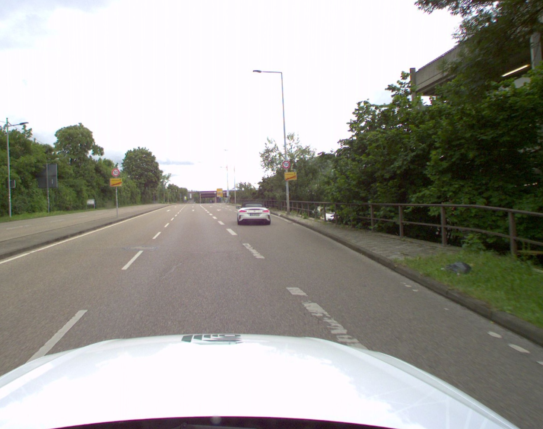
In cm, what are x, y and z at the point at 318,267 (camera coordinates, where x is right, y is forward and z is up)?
(95, 822, -112)

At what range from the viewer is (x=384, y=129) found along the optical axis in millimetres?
13934

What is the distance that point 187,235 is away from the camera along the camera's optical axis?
14.5 m

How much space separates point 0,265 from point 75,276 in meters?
2.53

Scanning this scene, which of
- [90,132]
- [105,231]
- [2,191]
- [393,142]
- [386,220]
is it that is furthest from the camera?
[90,132]

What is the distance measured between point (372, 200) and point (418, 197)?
216 cm

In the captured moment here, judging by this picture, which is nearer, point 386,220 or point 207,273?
point 207,273

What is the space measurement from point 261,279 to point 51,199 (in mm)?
37248

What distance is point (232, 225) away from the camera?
779 inches

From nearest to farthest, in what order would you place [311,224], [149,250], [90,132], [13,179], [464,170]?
[149,250] < [464,170] < [311,224] < [13,179] < [90,132]

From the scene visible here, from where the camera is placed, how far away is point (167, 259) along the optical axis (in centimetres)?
880

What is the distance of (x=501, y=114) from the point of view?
10.4 metres

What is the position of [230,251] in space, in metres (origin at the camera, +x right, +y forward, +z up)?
(-1.25, 10.46, -1.04)

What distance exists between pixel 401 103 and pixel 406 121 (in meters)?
0.89

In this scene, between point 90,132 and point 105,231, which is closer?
point 105,231

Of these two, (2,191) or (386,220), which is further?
(2,191)

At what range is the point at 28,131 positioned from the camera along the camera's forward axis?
32.1 metres

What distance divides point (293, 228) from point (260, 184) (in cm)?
3652

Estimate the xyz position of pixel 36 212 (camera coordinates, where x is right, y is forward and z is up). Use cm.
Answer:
(-2230, 3092, 16)

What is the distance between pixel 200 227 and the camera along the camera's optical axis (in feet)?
62.4

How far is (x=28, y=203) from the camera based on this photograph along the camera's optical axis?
3024 centimetres

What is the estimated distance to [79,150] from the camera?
48.3 m

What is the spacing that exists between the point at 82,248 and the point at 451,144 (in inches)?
441
